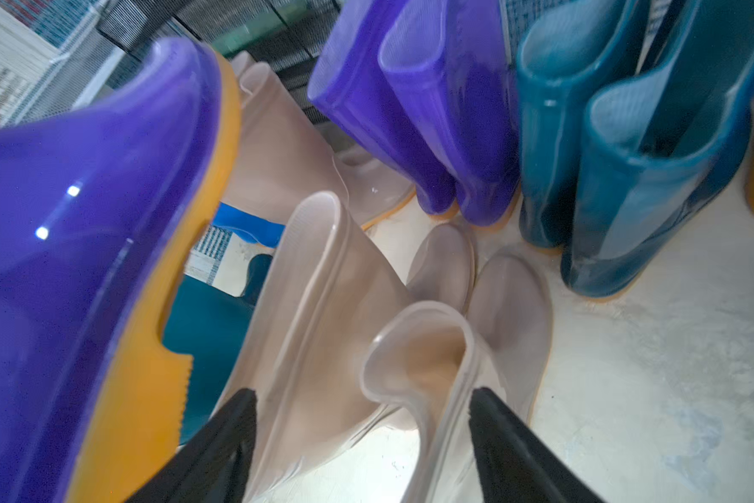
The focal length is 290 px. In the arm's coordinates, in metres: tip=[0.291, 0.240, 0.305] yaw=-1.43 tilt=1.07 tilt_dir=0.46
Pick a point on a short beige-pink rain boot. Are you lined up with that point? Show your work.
Short beige-pink rain boot: pixel (332, 293)
Spot straight below the gripper: (498, 419)
Offset right in the image ≈ -0.045 m
Offset up in the image ≈ 0.059 m
Image right, in the arm's axes = (cos(yaw), sin(yaw)) = (cos(-1.43), sin(-1.43)) = (0.140, -0.990)
Image up, in the arm's axes = (-sin(yaw), cos(yaw)) = (0.990, 0.140)
Move = offset right · image right + offset up · image up = -0.045 · (0.140, -0.990) + 0.059 · (0.990, 0.140) = (0.052, 0.053) m
New position = tip + move = (0.291, 0.240) + (0.052, 0.053) = (0.343, 0.293) m
Length of the move = √(0.052² + 0.053²) = 0.074 m
Lined up (within 0.02 m)? 0.074 ≥ 0.02, so no
